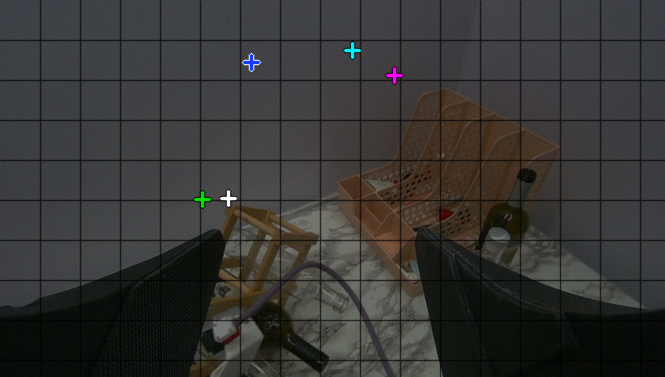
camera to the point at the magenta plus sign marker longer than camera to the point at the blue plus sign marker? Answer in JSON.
{"answer": true}
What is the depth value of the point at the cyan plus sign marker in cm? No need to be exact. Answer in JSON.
{"answer_cm": 75}
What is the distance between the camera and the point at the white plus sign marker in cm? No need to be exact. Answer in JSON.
{"answer_cm": 81}
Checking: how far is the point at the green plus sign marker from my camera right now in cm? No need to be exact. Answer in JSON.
{"answer_cm": 78}
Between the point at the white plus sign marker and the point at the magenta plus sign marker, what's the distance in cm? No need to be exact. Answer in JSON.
{"answer_cm": 51}
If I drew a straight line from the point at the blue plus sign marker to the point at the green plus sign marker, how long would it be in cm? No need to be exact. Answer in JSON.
{"answer_cm": 33}
